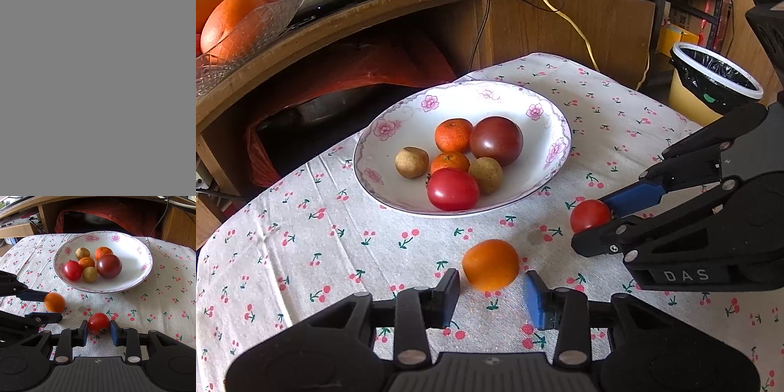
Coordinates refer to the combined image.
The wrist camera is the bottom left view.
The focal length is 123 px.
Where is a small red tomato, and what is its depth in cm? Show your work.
Pixel: (98, 323)
Endpoints: (96, 312), (101, 333)
Apparent size = √((101 - 96)² + (333 - 312)²) = 22 px
Real size ≈ 2.6 cm
Distance from the camera = focal length × real size / apparent size = 123 × 2.6 / 22 = 14.5 cm
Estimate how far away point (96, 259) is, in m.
0.23
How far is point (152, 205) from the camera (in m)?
0.40
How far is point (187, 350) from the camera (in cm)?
5.2
